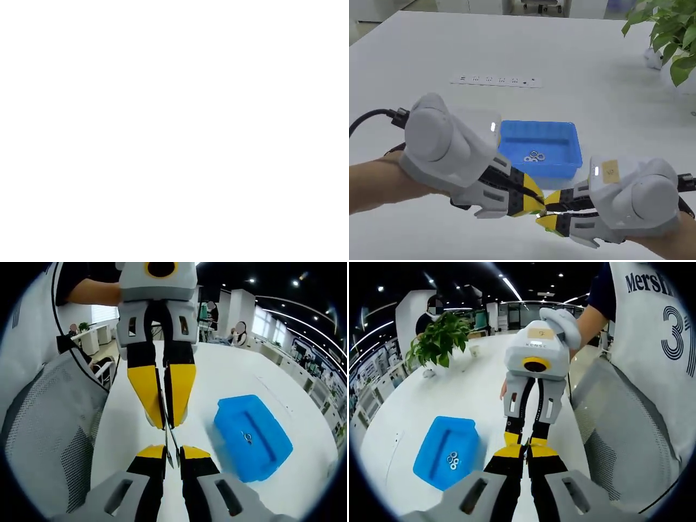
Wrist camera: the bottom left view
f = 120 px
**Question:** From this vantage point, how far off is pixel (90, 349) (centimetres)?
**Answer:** 244

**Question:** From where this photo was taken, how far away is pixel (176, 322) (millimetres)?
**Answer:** 90

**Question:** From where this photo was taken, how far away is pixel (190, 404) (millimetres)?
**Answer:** 268

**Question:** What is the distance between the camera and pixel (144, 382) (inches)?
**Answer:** 3

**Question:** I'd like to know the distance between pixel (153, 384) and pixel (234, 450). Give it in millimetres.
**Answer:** 176

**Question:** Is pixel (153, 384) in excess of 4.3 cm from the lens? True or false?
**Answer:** True

